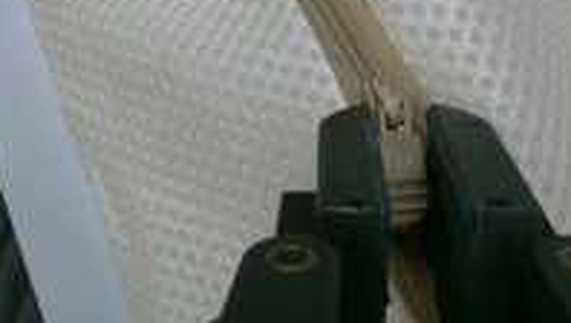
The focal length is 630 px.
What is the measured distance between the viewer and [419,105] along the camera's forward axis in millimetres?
98

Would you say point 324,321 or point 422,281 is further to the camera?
point 422,281

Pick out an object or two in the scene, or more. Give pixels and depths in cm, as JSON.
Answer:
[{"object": "zipper slider", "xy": [396, 151], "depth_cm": 9.4}]

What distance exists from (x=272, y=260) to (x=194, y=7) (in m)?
0.081

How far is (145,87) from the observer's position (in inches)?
4.93

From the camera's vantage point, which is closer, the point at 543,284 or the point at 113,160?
the point at 543,284

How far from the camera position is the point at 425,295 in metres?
0.095

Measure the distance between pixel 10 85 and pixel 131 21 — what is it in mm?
46

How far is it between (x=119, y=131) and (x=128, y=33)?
2.7 cm

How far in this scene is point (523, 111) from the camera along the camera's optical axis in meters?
0.115

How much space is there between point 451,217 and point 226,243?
42 mm

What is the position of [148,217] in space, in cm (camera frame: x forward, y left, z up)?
(11.5, 2.4, -1.0)

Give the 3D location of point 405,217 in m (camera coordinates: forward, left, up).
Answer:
(0.093, -0.018, -0.008)

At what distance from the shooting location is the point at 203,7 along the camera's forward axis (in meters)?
0.130

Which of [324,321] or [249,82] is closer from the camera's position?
[324,321]

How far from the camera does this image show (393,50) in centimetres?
10.1

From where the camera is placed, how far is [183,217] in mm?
112

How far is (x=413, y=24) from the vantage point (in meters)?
0.103
